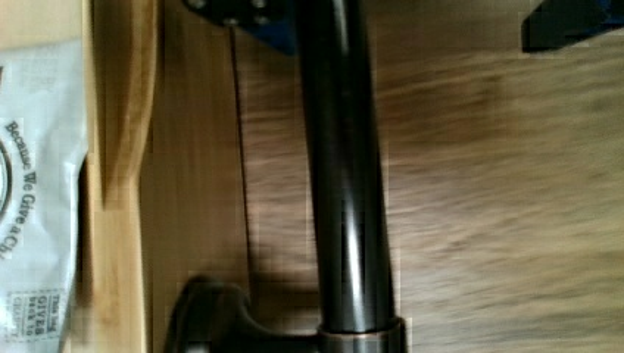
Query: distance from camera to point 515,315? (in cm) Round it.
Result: 18 centimetres
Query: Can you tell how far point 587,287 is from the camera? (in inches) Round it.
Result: 7 inches
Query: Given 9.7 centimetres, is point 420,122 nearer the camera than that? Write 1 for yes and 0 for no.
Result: 0
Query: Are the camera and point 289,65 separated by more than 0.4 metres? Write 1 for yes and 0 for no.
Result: 0
